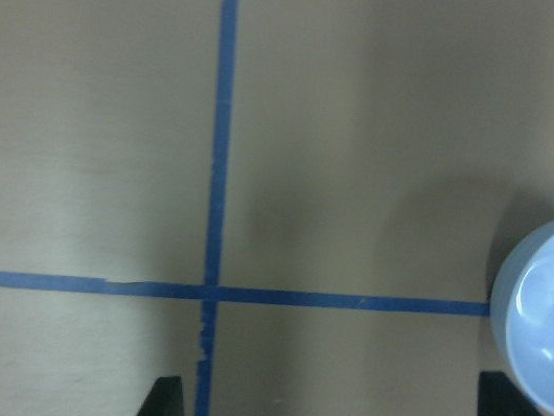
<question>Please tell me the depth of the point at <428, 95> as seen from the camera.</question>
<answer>309 mm</answer>
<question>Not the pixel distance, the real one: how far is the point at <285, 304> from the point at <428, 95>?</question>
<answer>164 mm</answer>
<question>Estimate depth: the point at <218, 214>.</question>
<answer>306 mm</answer>
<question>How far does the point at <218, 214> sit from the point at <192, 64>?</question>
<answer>92 mm</answer>
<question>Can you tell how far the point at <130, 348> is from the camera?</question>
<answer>313 mm</answer>
